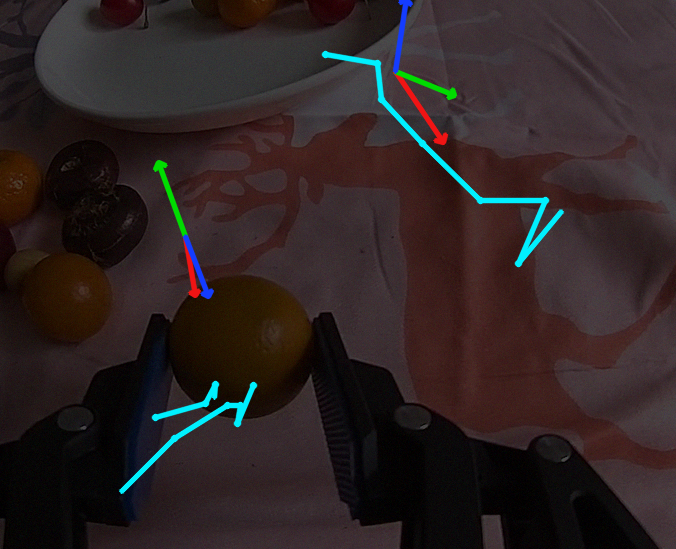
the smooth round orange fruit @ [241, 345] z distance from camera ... 10.8 centimetres.
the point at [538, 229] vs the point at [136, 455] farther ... The point at [538, 229].
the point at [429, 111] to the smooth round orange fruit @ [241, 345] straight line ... 17.2 centimetres.
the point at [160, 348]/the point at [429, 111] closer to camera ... The point at [160, 348].
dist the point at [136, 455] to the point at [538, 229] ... 17.4 centimetres.
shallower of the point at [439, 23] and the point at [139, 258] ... The point at [139, 258].
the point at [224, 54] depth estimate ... 26.2 centimetres.
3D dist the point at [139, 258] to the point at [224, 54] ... 14.3 centimetres.
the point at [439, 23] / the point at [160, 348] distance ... 26.4 centimetres.
